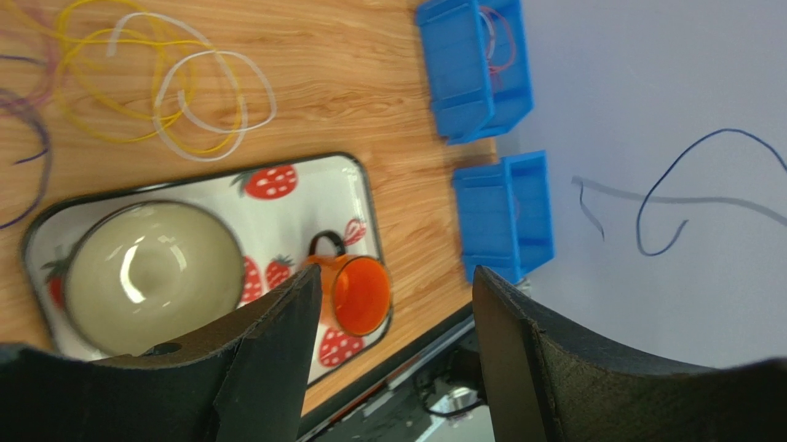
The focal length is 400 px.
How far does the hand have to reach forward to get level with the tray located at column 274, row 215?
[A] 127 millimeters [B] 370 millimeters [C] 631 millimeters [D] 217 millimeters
D

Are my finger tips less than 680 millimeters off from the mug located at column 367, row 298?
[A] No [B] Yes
B

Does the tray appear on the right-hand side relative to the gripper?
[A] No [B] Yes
A

